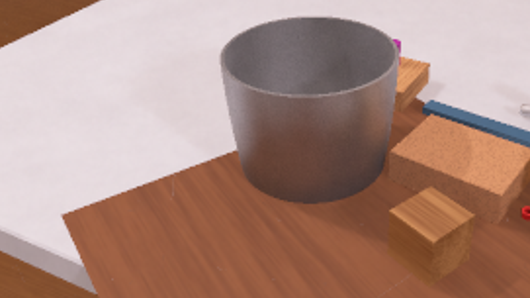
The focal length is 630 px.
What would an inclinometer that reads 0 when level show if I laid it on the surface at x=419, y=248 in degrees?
89
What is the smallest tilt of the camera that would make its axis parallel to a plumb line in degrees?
55
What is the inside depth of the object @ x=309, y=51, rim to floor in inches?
4
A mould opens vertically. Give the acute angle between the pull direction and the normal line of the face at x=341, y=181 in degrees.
83
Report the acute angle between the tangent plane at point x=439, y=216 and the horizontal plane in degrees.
0
